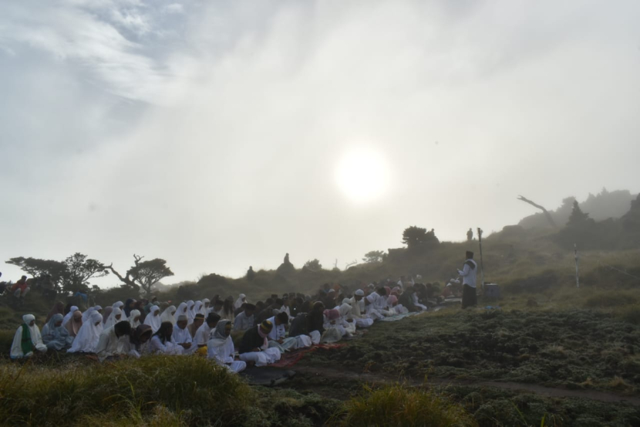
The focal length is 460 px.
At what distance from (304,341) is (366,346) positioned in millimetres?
1626

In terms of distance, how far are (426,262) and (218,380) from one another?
25.6m

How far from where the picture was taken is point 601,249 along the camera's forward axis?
26.5 m

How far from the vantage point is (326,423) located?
16.7 ft

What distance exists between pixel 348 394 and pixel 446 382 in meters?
1.56

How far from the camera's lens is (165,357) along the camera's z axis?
18.8 ft

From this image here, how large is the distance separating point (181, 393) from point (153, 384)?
335 mm

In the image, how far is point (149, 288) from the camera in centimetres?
3112

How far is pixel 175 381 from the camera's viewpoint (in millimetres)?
5258

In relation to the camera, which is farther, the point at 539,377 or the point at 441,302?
the point at 441,302

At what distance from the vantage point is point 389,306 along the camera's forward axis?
16.8m

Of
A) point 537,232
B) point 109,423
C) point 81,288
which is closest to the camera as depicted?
point 109,423

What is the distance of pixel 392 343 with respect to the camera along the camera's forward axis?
10008 millimetres

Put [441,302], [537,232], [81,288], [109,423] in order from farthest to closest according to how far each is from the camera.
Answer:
[537,232]
[81,288]
[441,302]
[109,423]

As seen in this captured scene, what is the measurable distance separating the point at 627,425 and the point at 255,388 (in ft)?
14.5

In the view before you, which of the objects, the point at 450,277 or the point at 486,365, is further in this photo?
the point at 450,277

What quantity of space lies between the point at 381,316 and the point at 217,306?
543cm

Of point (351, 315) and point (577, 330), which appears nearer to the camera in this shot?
point (577, 330)

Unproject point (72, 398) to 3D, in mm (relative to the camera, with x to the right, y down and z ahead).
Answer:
(-2606, 1946, 4809)

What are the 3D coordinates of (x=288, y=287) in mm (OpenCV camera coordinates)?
(-2166, 5009, 30953)

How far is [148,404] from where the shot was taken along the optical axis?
193 inches

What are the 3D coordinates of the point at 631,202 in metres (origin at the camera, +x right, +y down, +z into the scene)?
(20.92, -0.72, 30.67)

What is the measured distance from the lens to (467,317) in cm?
1247
